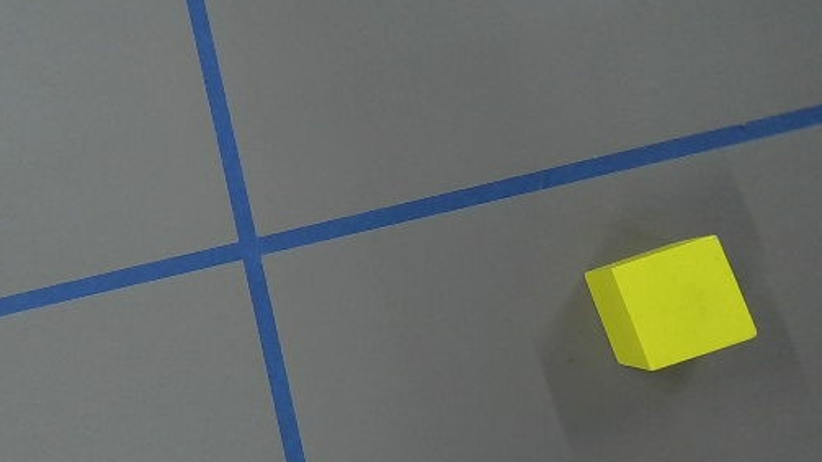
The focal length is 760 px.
estimated width of the yellow block (centimetres) = 6.3
the yellow block distance from viewpoint (centimetres) = 34.6
